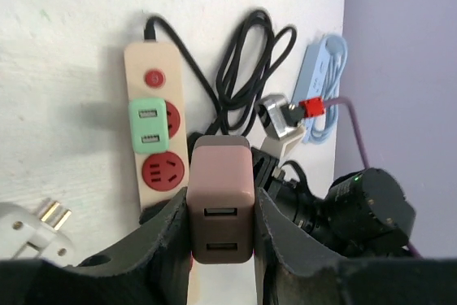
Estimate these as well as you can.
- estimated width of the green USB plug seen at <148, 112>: 1.0 in.
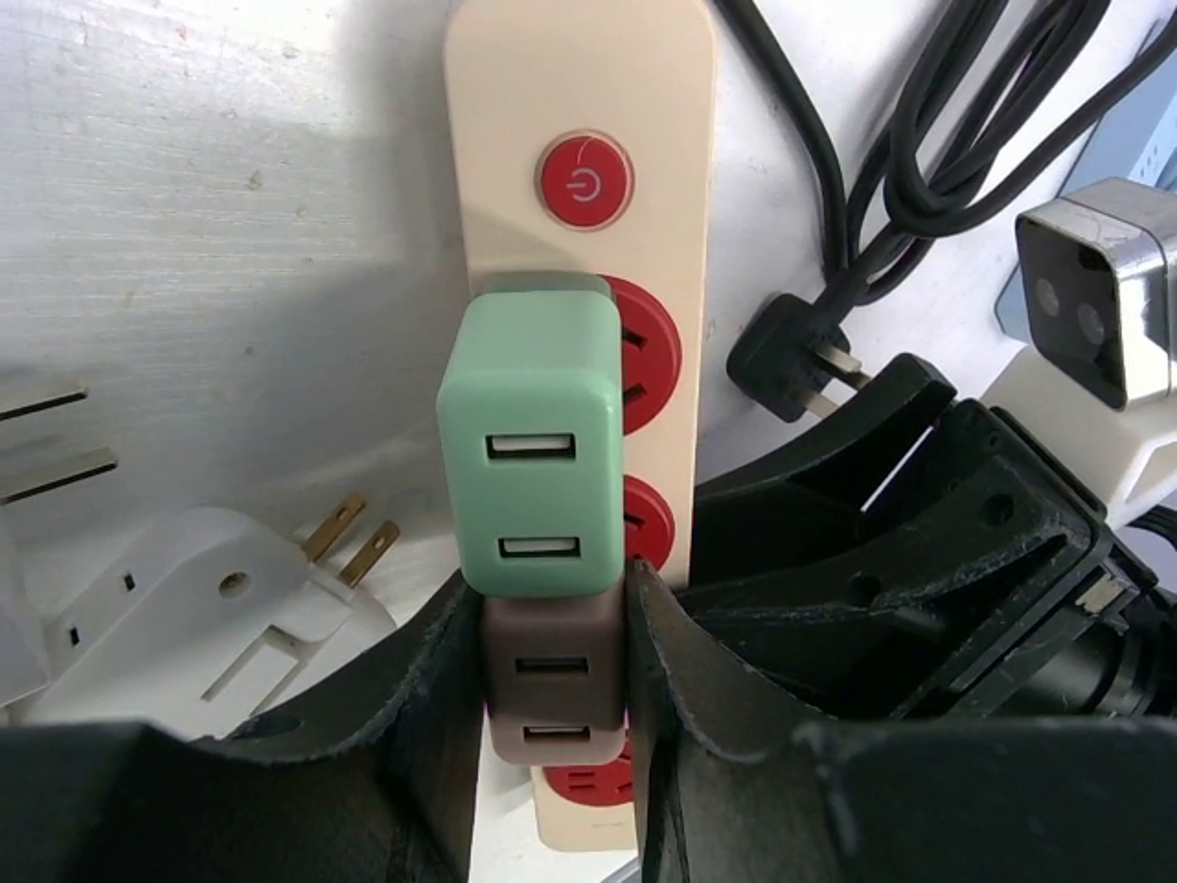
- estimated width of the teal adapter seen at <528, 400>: 1.1 in.
